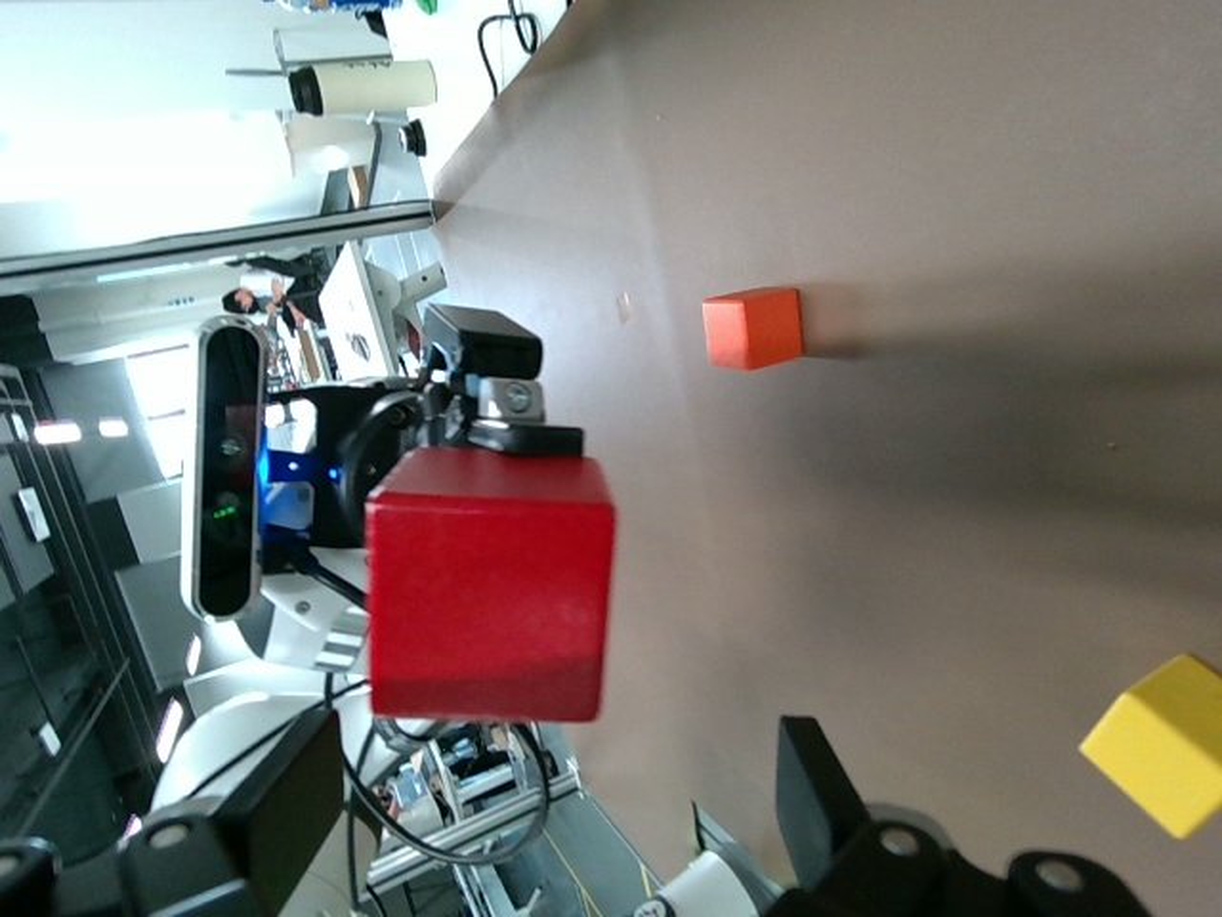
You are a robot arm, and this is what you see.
Does the red block @ 489,545 measure less than 9 cm from side to side? Reply YES or NO.

YES

the depth at the red block @ 489,545 in cm?

17.2

